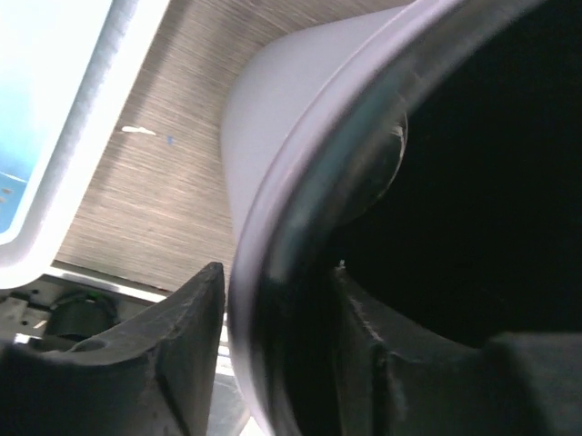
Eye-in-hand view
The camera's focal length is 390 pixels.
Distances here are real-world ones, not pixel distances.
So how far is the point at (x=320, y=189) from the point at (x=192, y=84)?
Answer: 27.9 cm
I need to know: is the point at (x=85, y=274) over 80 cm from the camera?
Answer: No
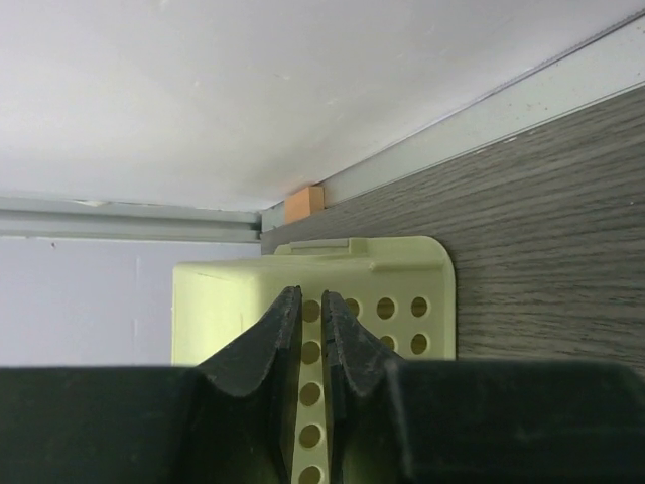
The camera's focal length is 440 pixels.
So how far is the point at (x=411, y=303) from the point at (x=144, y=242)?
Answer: 32.6 cm
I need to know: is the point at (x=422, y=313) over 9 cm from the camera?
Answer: Yes
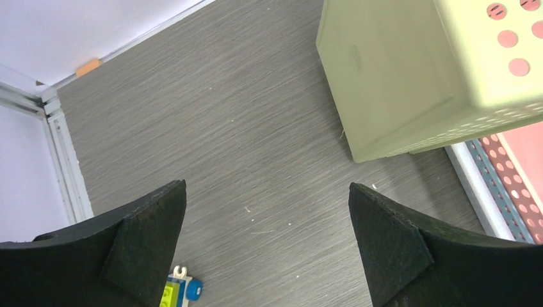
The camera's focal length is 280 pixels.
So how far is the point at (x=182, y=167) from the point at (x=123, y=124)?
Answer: 14.0 cm
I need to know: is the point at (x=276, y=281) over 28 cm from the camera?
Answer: Yes
